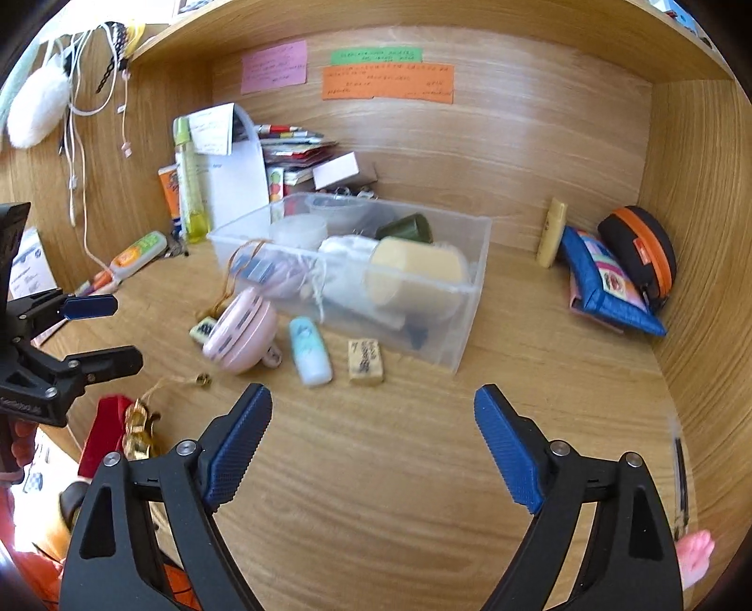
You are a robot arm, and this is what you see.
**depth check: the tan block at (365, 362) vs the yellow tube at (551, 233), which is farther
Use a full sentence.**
Seen from the camera, of the tan block at (365, 362) and the yellow tube at (551, 233) the further one is the yellow tube.

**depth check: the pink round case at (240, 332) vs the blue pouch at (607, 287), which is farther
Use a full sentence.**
Seen from the camera, of the pink round case at (240, 332) and the blue pouch at (607, 287) the further one is the blue pouch.

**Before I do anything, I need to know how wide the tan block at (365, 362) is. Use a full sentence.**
To fit around the tan block at (365, 362), the fingers should spread 2.6 centimetres.

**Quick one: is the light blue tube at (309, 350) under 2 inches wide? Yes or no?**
yes

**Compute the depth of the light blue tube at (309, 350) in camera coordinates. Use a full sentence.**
From the viewpoint of this photo, the light blue tube at (309, 350) is 21.5 centimetres away.

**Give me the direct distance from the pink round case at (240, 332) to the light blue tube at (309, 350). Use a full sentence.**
The distance from the pink round case at (240, 332) to the light blue tube at (309, 350) is 5.7 centimetres.

